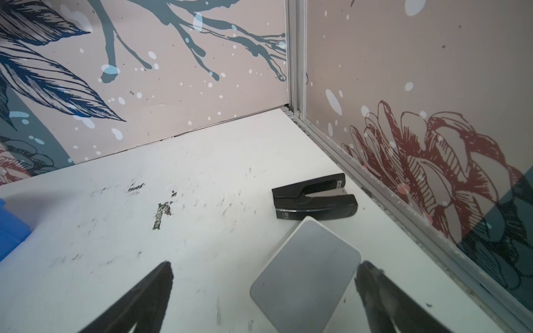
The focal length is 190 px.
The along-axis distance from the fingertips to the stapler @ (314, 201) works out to 12.4 cm.
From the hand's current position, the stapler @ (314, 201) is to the right.
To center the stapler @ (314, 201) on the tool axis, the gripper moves 5.9 cm to the right and 5.2 cm down.
